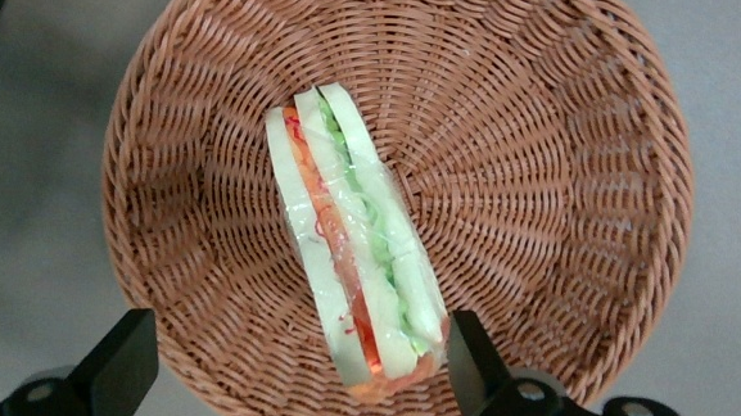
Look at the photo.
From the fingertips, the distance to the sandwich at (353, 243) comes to five centimetres.
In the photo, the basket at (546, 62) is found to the right of the gripper.
